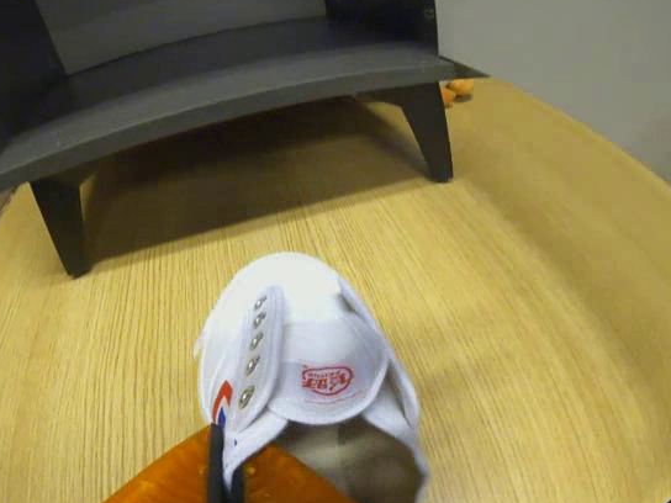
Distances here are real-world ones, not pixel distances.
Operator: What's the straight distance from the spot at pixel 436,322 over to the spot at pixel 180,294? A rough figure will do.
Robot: 161 mm
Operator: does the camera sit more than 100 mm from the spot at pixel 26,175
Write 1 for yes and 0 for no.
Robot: 1
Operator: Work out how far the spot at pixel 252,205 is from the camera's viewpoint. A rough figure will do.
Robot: 316 mm
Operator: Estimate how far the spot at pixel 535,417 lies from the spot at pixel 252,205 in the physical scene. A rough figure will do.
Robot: 263 mm
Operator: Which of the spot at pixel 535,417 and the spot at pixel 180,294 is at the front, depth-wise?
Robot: The spot at pixel 535,417
